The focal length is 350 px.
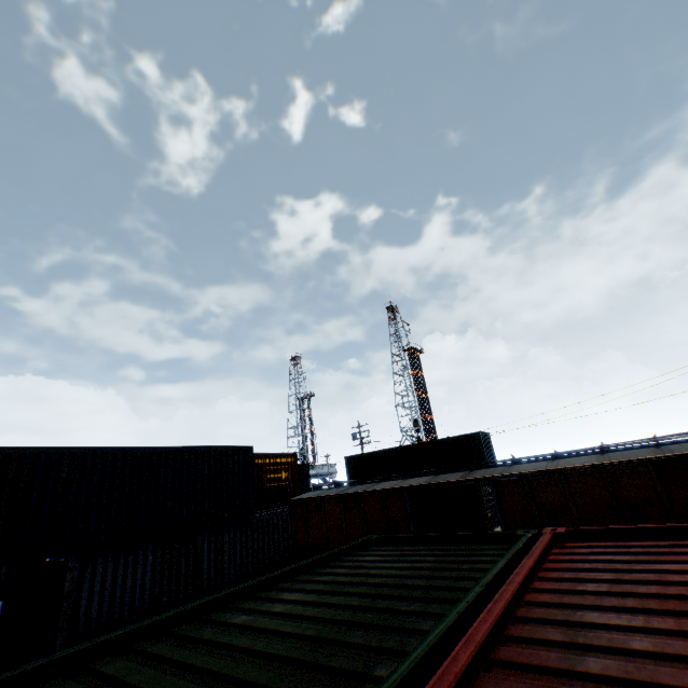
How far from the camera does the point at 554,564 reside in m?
3.23

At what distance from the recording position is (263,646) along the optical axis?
2.35m

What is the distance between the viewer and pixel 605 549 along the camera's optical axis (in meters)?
3.49

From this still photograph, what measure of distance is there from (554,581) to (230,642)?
263 cm

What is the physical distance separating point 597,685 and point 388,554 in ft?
11.2

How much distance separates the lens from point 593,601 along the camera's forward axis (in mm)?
2345

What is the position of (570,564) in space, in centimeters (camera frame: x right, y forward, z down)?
(210, 317, 209)

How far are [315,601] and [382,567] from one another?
3.87 ft

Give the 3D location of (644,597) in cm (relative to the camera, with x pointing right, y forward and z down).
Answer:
(205, 234, 177)

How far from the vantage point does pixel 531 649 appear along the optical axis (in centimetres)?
186

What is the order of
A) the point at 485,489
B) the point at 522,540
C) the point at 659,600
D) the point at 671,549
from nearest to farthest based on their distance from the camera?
the point at 659,600, the point at 671,549, the point at 522,540, the point at 485,489

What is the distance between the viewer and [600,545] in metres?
3.67

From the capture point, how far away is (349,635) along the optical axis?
2.33 m

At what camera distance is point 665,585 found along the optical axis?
2.50 meters

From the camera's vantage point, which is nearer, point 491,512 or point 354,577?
point 354,577

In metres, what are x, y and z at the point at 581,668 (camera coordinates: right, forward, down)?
(1.15, 1.64, 1.59)

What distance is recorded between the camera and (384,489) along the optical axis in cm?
1111

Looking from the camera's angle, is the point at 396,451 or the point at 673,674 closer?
the point at 673,674

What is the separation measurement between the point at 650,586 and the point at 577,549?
127cm

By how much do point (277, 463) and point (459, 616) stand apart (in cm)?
1974

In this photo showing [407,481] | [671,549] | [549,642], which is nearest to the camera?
[549,642]

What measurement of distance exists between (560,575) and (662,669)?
1.52 metres
